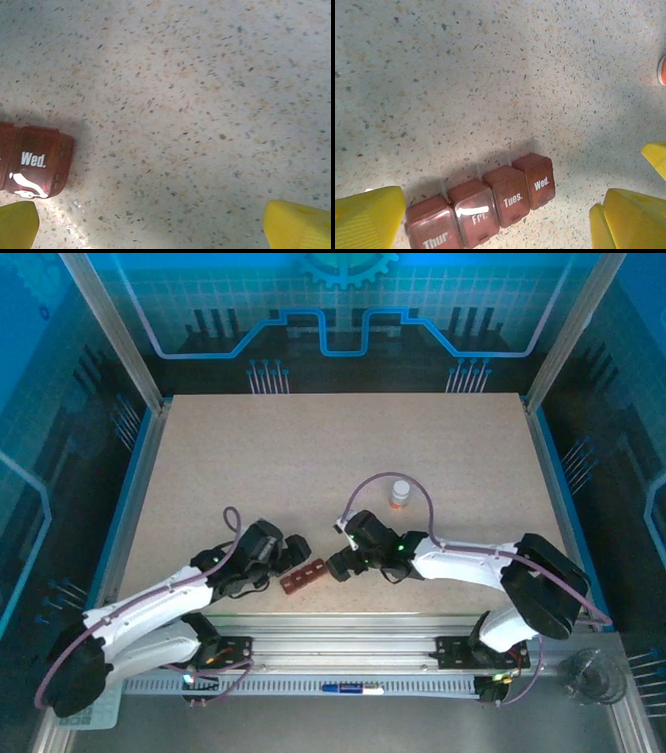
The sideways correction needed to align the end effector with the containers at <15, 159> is 0.08 m left.
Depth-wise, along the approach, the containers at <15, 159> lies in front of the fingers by 0.04 m.
